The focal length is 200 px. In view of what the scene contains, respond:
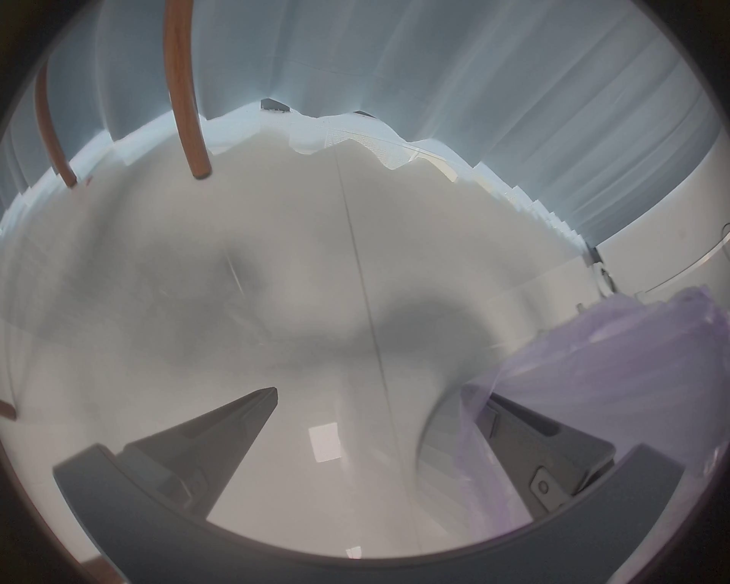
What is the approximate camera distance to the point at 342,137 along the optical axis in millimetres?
313

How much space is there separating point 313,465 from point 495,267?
38.1cm

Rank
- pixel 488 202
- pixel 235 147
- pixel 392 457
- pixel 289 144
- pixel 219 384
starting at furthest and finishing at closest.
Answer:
pixel 488 202 > pixel 289 144 > pixel 235 147 > pixel 392 457 > pixel 219 384

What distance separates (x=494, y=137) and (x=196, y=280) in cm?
59.1

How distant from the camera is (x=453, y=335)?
22.6 centimetres

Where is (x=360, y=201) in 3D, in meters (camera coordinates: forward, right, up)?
(0.257, -0.007, 0.126)

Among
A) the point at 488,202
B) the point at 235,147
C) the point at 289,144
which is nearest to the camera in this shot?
the point at 235,147

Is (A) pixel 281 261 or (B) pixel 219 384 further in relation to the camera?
(A) pixel 281 261

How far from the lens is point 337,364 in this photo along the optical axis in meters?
0.170

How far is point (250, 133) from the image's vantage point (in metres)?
0.248

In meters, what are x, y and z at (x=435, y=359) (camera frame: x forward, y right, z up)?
(0.206, 0.077, -0.074)

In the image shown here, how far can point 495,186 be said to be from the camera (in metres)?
0.483

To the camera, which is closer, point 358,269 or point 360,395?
point 360,395

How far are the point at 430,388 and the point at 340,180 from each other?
294 millimetres

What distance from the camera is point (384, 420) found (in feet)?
0.538

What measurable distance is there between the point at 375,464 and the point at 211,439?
157mm

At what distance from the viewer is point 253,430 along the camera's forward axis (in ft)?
0.221

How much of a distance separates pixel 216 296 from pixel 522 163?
0.739 m

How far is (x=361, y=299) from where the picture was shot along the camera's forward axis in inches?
7.92

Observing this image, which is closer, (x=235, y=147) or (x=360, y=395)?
(x=360, y=395)

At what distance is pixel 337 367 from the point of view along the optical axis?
0.170 meters

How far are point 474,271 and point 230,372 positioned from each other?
330mm

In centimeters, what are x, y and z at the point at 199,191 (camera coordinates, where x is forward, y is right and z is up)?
(18.1, -20.7, 12.7)
